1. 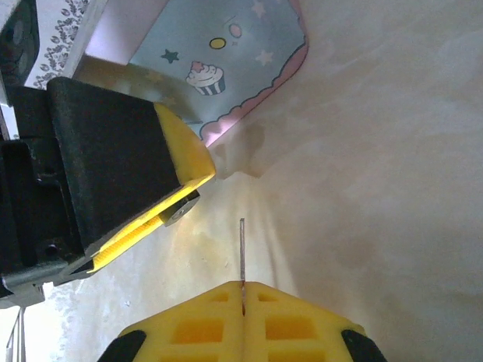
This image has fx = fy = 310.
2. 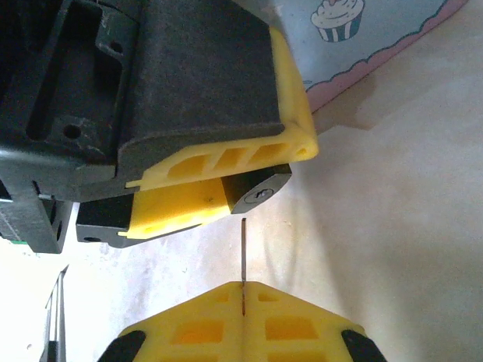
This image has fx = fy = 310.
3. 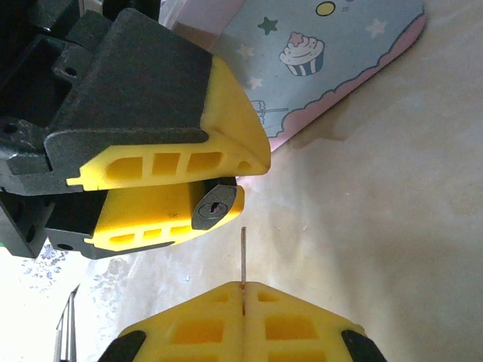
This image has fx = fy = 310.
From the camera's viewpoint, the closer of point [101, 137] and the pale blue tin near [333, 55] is point [101, 137].
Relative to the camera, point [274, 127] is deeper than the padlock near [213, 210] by 4 centimeters.
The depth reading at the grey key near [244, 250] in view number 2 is 15 centimeters.
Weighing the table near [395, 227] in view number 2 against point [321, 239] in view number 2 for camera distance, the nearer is the table near [395, 227] in view number 2.
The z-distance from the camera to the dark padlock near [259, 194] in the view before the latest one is 11 centimeters.
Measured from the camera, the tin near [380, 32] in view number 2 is 10 centimeters away.
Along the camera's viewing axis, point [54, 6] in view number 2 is 7 centimeters out.
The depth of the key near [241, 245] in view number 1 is 13 centimeters.
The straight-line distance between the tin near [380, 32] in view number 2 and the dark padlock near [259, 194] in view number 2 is 7 centimeters.
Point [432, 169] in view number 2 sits 9 centimeters from the camera.
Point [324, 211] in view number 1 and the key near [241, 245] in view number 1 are 4 centimeters apart.
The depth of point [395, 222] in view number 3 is 10 centimeters.
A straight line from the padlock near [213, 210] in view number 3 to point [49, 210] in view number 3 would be 6 centimeters long.
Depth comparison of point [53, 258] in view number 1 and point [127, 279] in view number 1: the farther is point [127, 279] in view number 1.
